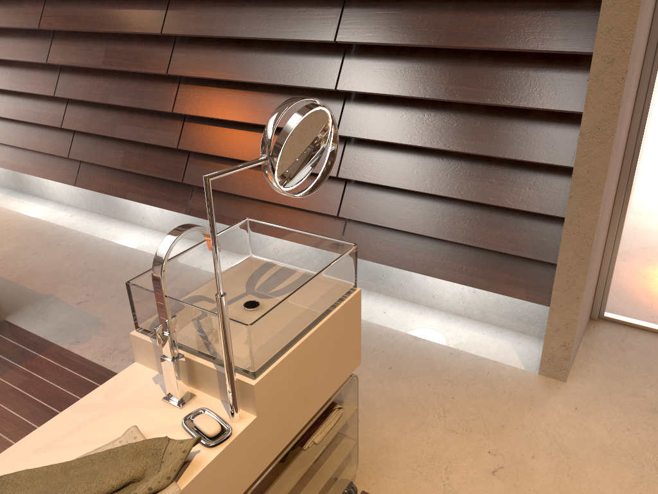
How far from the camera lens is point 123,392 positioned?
3.94ft

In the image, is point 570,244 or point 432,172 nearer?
point 570,244

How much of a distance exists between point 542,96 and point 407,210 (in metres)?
0.73

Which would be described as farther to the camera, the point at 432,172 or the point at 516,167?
the point at 432,172

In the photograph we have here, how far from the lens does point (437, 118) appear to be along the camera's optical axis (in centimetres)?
224

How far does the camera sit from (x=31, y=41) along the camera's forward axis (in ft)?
11.2

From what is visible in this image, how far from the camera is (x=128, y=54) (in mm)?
2984

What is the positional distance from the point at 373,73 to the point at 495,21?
20.2 inches

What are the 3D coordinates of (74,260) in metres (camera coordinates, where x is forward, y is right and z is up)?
(3.13, -1.40, -0.08)

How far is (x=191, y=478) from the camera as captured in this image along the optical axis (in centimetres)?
99

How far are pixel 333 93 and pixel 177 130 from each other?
38.9 inches

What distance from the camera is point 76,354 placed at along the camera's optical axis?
2.34 metres

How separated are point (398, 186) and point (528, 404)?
98cm

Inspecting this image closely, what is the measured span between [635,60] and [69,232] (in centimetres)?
310

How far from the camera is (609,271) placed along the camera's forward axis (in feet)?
7.89

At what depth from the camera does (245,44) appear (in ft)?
8.59

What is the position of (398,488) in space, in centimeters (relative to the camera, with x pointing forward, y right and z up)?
(170, 21, -72)

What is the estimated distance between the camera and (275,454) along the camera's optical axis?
4.02ft

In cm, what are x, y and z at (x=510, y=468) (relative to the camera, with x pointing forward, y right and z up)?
(176, 56, -69)

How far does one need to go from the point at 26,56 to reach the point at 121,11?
901mm

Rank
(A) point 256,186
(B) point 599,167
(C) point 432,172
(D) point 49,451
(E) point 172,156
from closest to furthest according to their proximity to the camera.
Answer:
(D) point 49,451, (B) point 599,167, (C) point 432,172, (A) point 256,186, (E) point 172,156

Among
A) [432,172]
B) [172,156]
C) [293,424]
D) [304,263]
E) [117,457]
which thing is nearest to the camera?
[117,457]

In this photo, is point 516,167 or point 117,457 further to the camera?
point 516,167
